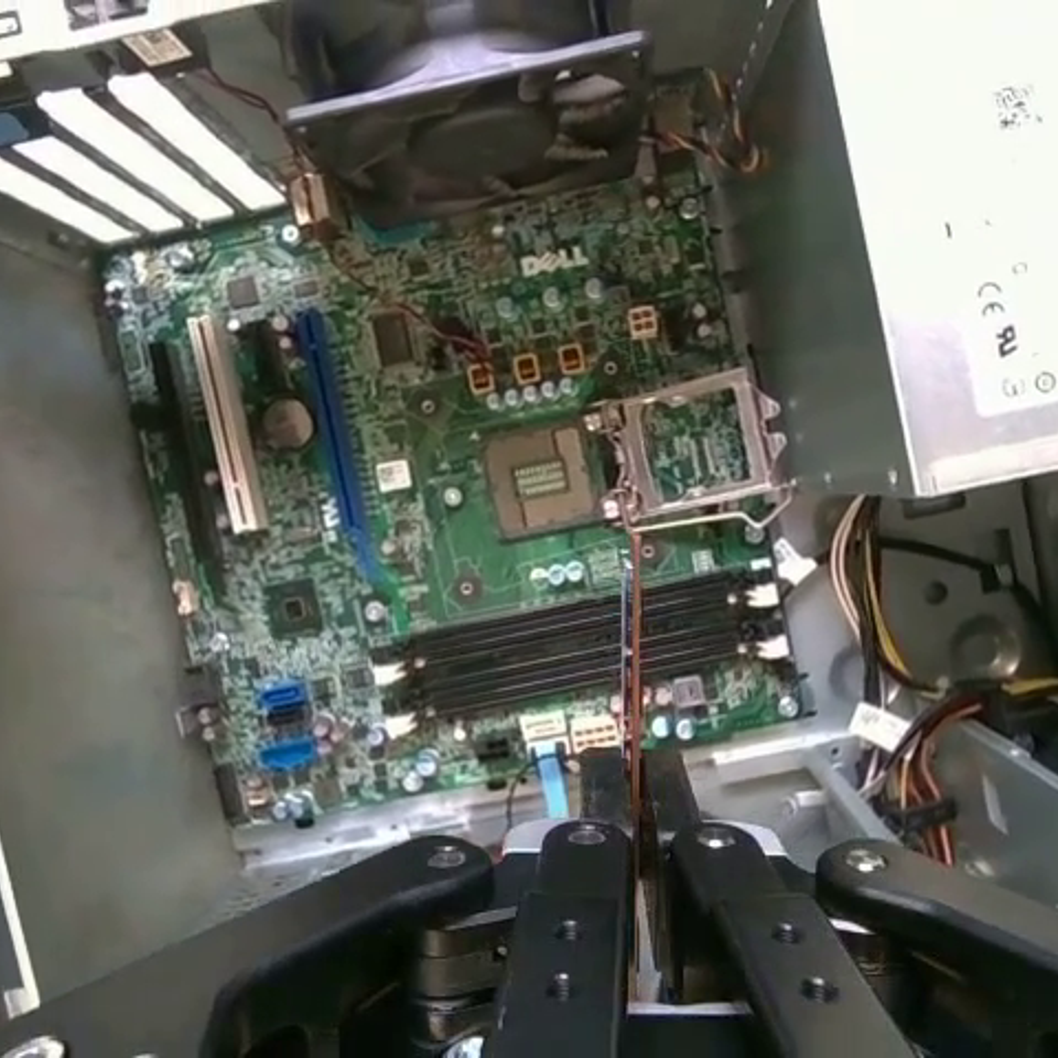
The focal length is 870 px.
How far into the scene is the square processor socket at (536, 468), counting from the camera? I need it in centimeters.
About 34.9 cm.
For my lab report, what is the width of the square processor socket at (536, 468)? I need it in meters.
About 0.041 m.
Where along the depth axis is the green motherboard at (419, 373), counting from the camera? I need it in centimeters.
About 34.9 cm.
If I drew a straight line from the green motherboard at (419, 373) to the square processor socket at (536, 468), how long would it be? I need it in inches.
About 2.4 in.
